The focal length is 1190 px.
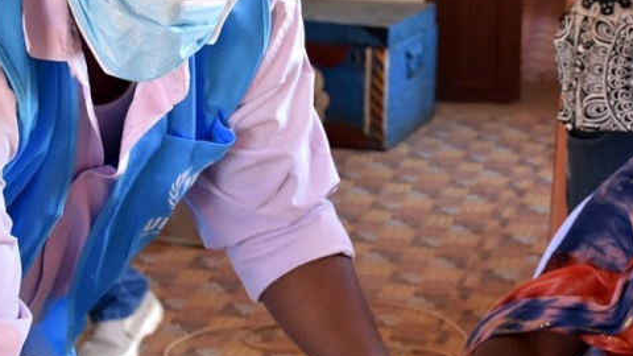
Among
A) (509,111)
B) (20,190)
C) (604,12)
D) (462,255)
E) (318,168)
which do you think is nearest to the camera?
(20,190)

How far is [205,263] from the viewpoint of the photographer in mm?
3124

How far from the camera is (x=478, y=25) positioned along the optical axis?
447cm

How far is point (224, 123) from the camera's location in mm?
1208

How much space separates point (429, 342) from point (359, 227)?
2.55 ft

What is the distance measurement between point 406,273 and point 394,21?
120cm

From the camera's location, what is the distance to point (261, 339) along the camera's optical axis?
267 centimetres

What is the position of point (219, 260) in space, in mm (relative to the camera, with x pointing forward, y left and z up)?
(3147, 256, -218)

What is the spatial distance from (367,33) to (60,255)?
282cm

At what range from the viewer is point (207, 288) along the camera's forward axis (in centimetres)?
297

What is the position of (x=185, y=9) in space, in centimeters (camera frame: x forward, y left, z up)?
(97, 11, 14)

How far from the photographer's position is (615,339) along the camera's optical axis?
4.19ft

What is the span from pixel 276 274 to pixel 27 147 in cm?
36

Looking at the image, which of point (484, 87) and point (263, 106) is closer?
point (263, 106)

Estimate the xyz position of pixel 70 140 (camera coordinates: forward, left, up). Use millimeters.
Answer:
(1058, 220, 34)

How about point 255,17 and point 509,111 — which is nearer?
point 255,17

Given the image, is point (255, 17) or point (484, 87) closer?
point (255, 17)

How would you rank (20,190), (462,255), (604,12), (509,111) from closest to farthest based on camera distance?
(20,190)
(604,12)
(462,255)
(509,111)

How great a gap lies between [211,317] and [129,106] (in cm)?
171

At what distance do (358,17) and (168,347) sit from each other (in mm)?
1756

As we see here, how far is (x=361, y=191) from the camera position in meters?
3.67

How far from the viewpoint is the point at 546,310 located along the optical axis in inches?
51.9

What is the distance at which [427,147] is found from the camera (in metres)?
4.13
